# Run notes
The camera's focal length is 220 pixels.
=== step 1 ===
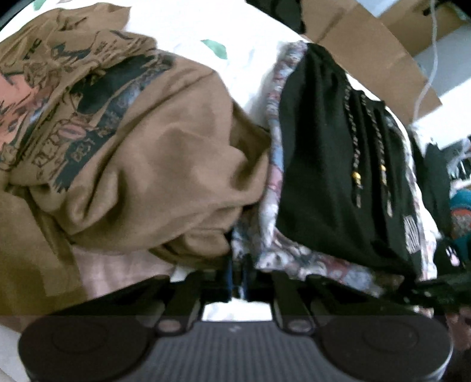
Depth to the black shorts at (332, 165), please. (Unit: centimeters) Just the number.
27.8
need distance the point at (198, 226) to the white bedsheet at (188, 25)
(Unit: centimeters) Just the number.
31.9
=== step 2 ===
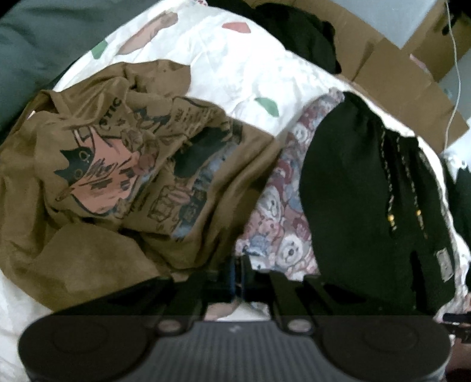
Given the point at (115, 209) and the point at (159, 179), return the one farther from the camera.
point at (159, 179)
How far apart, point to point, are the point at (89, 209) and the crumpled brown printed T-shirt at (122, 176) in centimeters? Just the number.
4.4
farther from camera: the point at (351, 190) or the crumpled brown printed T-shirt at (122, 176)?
point at (351, 190)
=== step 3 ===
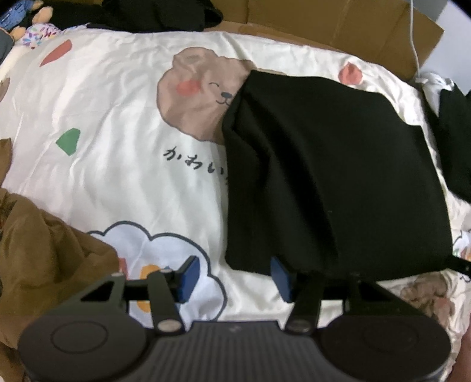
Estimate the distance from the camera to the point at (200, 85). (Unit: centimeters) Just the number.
28.8
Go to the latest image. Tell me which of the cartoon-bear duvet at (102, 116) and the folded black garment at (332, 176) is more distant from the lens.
cartoon-bear duvet
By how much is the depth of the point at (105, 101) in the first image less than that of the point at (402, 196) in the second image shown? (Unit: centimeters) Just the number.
22.8
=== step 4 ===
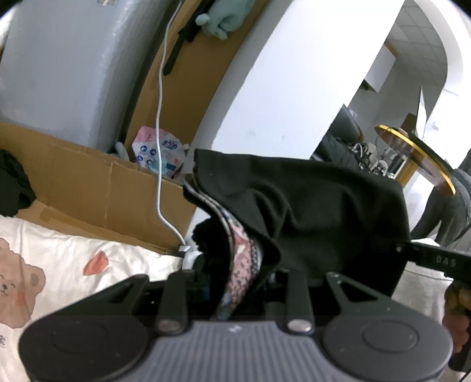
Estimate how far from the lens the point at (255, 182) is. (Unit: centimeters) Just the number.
16.1
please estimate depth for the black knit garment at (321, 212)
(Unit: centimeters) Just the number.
16.7
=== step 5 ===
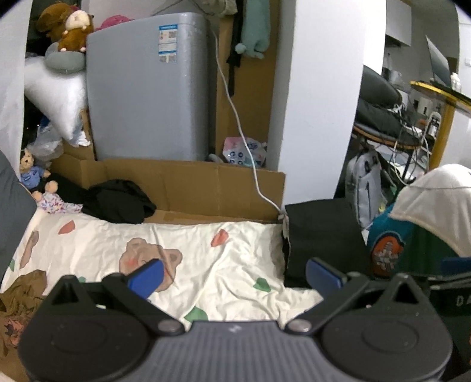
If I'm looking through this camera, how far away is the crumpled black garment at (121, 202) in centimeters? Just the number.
74.9
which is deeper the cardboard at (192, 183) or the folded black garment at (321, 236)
cardboard
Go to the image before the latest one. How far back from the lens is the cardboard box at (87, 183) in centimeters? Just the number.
46.5
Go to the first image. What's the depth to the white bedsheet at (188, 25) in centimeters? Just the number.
27.5
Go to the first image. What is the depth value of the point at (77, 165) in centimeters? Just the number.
10.6
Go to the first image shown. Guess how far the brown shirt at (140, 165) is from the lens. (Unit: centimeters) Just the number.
12.8
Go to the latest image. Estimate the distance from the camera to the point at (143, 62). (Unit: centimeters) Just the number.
62.0
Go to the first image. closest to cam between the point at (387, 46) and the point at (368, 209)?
point at (368, 209)
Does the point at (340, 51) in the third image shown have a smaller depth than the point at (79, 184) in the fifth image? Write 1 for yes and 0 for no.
1
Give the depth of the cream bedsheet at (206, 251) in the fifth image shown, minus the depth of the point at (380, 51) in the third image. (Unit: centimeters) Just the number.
31.0
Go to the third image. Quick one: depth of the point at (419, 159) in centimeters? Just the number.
24.2
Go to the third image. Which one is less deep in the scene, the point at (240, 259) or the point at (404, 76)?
point at (240, 259)
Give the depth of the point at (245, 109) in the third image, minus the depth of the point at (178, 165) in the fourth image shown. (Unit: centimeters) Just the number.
-52.6
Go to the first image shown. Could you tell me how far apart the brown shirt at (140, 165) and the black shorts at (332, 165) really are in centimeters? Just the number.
24.1
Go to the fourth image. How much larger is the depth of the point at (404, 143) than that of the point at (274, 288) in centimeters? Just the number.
62.5
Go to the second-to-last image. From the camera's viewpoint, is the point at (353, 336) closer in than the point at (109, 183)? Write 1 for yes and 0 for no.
1
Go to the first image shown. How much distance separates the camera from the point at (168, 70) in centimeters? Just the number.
16.3
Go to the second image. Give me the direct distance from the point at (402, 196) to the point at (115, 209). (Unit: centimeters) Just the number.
48.8
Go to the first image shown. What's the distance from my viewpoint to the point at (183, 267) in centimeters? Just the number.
16.6
